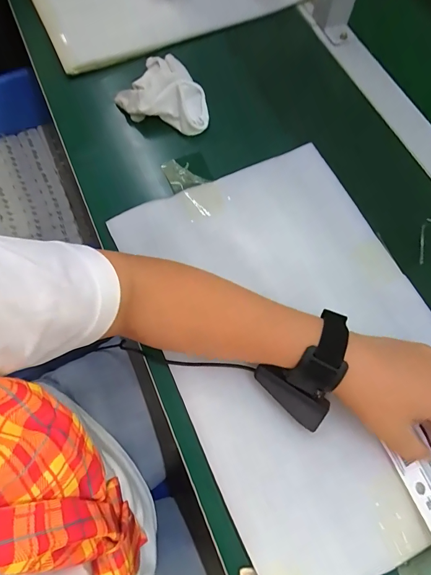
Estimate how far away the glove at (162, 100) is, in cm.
47.4
